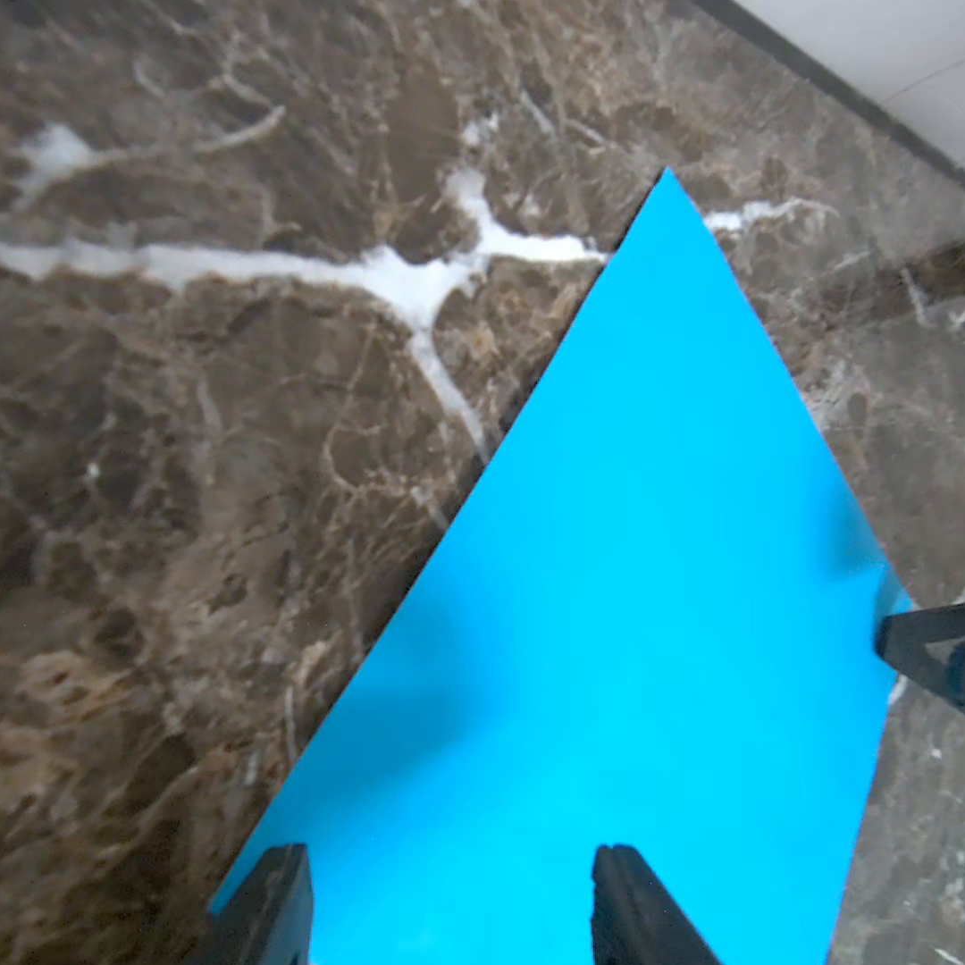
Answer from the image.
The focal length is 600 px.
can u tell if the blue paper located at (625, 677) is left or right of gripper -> right
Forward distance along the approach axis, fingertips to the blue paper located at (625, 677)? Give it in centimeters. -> 5
